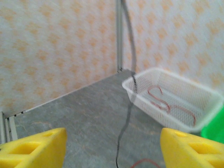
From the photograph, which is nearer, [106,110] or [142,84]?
[106,110]

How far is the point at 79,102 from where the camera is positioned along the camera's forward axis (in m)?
0.685

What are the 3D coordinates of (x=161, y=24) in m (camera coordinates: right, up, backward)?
(0.226, 0.275, -0.639)

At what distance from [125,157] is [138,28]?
0.637 m

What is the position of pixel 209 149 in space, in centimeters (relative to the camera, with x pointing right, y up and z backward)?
(4.8, -3.3, -6.7)

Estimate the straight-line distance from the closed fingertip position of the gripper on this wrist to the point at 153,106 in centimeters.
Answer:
43.3

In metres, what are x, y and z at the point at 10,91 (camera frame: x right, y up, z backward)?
(-0.485, -0.043, -0.640)

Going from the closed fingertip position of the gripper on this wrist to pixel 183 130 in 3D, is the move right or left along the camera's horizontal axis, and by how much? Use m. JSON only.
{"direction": "right", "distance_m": 0.227}

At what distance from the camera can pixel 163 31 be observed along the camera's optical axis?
645mm

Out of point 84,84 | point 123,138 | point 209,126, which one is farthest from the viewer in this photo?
point 84,84

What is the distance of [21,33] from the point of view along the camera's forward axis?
571mm

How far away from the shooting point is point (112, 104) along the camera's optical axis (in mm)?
668

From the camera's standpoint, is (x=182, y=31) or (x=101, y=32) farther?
(x=101, y=32)

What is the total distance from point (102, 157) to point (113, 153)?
4.2 centimetres

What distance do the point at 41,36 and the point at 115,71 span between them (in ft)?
1.751

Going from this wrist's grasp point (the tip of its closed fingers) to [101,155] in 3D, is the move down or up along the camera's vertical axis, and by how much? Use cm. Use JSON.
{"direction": "down", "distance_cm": 21.2}

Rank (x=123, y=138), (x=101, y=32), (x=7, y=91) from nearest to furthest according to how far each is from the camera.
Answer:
(x=123, y=138)
(x=7, y=91)
(x=101, y=32)

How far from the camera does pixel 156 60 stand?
2.427ft

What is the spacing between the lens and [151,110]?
541mm

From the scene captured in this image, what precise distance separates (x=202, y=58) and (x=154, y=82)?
26.1 cm

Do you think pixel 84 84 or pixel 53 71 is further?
pixel 84 84

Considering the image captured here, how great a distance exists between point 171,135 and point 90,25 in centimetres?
76.3

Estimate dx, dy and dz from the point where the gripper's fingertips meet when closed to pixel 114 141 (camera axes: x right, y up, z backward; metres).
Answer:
(0.003, -0.181, -0.409)

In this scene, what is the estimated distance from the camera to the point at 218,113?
467 mm

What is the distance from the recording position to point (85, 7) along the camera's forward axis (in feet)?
2.254

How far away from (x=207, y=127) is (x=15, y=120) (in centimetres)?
75.1

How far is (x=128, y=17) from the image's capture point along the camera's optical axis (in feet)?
2.568
